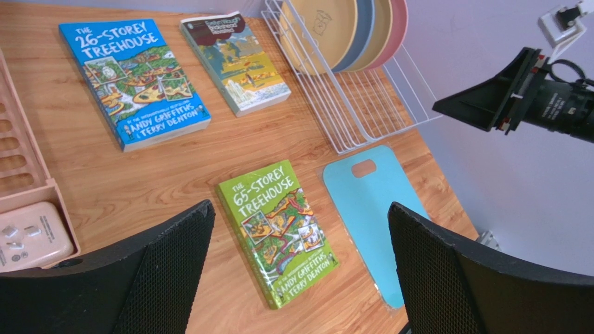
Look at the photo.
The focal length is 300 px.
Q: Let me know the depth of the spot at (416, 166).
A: It's 77.5 centimetres away.
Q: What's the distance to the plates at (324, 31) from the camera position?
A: Close to 64.0 centimetres.
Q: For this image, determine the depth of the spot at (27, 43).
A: The depth is 39.7 centimetres.
